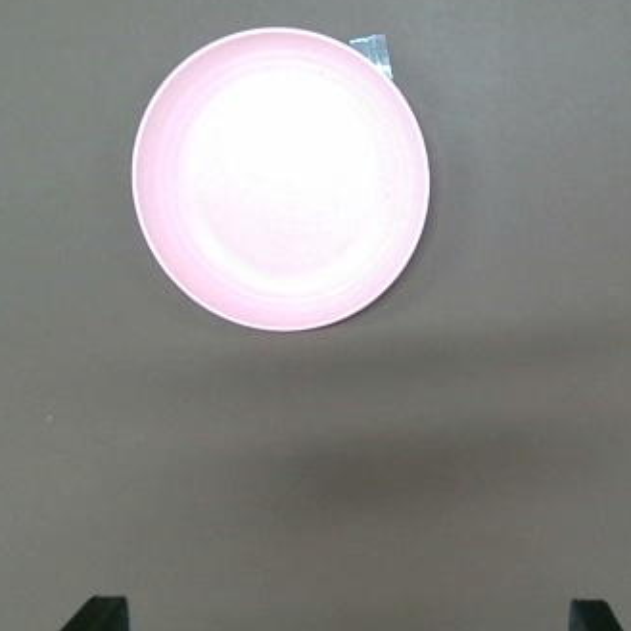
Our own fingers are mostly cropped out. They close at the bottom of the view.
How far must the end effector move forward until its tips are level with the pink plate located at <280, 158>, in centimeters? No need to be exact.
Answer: 36 centimeters
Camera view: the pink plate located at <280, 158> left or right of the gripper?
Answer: left
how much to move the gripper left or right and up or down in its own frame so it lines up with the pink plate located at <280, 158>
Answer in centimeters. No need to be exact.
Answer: 7 centimeters left; 15 centimeters up
